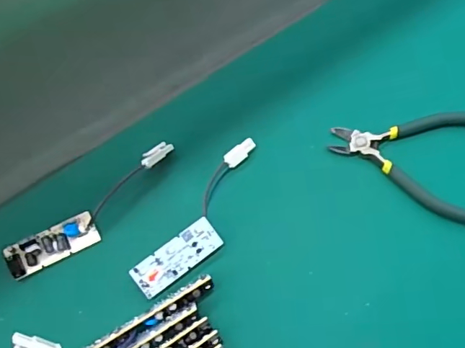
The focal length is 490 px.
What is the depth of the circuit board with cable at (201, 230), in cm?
35.9
